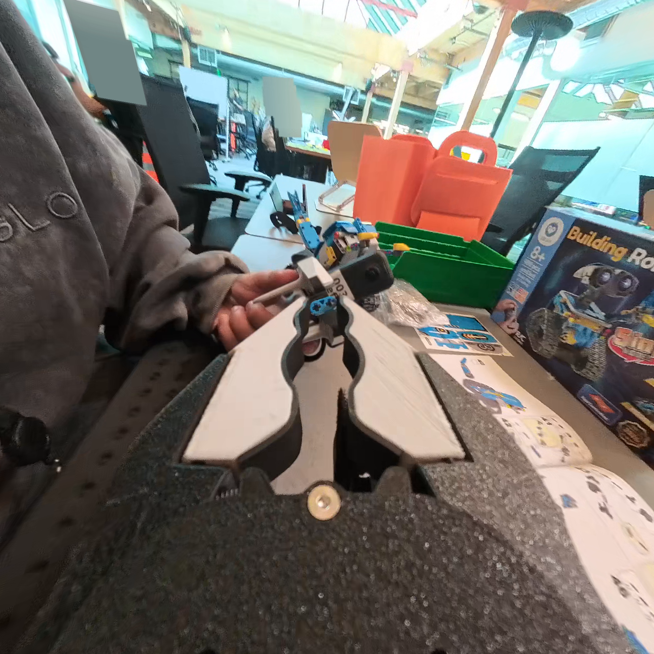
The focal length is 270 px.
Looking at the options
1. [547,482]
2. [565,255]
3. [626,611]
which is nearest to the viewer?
[626,611]

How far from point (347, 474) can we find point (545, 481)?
0.20m

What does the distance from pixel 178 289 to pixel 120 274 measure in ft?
0.23

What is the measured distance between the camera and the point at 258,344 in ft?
0.32

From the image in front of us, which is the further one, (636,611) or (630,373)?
(630,373)

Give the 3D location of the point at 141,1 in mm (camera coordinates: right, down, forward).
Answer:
(-3236, -5695, 4796)

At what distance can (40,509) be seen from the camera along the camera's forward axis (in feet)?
0.56

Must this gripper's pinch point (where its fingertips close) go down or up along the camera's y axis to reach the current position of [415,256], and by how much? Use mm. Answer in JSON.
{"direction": "up", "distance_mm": 119}

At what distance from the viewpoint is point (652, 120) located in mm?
3301

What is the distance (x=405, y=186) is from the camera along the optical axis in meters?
0.68

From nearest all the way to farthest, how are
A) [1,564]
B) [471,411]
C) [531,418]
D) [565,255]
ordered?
1. [471,411]
2. [1,564]
3. [531,418]
4. [565,255]

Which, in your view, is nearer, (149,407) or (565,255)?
(149,407)

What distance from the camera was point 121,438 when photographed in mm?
216

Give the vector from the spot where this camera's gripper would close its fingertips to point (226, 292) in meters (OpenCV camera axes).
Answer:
(-0.112, -0.023, 0.155)

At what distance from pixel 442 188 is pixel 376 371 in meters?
0.72

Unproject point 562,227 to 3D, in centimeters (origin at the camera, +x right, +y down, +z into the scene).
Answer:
(37.6, -15.9, 43.9)

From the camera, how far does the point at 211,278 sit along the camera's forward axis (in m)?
0.32

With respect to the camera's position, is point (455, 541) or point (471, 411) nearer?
point (455, 541)

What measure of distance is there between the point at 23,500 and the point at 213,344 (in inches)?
7.34

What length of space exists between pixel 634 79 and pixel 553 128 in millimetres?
1046

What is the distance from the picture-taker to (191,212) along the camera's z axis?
3.680ft

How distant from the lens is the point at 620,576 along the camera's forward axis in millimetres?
218

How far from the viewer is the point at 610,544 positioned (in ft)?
0.77

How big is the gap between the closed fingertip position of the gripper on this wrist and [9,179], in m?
0.25

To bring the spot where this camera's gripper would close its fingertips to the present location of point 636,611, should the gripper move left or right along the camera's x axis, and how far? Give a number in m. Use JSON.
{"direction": "right", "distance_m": 0.230}

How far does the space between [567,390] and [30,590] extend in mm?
601

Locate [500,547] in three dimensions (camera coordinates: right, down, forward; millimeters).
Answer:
(29, 37, 46)
